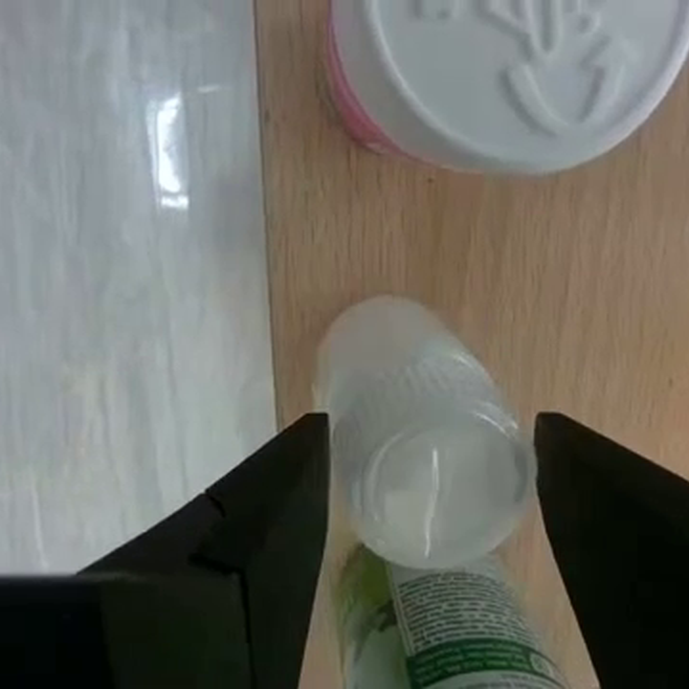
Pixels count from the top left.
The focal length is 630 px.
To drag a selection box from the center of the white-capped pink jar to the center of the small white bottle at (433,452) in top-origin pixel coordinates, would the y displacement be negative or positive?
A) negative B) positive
B
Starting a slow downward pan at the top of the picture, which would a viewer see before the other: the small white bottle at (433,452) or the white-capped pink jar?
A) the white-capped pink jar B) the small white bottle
A
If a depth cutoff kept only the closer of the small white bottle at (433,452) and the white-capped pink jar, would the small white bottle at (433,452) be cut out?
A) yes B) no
A
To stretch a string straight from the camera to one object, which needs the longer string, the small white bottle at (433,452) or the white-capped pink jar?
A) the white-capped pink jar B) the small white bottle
B
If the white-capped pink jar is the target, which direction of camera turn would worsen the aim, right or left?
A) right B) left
B
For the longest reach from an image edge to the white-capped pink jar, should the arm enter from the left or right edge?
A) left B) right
A
